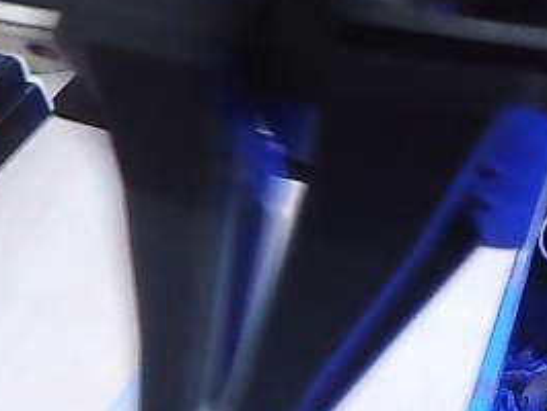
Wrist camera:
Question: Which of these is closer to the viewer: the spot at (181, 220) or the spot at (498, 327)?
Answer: the spot at (181, 220)

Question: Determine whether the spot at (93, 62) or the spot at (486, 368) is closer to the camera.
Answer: the spot at (93, 62)

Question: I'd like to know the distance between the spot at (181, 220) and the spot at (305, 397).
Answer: 2.9 centimeters

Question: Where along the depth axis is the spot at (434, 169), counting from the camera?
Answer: 11.8 centimeters

